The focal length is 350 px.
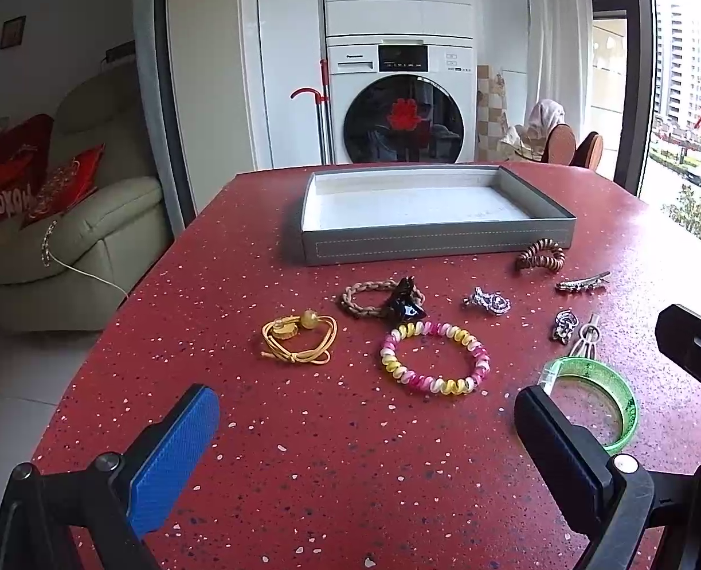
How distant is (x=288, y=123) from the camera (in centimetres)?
135.5

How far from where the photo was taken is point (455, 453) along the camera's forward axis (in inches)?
6.62

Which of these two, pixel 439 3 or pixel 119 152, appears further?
pixel 119 152

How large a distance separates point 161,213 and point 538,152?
1434 millimetres

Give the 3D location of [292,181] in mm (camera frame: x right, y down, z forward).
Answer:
(-101, -178, 587)

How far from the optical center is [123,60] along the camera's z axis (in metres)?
1.46

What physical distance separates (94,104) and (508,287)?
1875 millimetres

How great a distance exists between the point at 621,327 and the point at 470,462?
0.18m

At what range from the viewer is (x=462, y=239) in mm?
330

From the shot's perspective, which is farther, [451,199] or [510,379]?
[451,199]

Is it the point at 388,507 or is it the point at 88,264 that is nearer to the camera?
the point at 388,507

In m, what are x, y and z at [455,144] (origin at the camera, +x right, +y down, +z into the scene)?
(0.445, -0.601, 1.376)

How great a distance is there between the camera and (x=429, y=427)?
0.18m

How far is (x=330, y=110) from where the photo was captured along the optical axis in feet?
4.29

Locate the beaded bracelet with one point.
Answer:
(436,358)

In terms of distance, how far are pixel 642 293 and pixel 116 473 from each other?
1.312 feet

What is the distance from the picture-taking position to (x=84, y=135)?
120.7 centimetres

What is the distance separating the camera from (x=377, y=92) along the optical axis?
1.26m
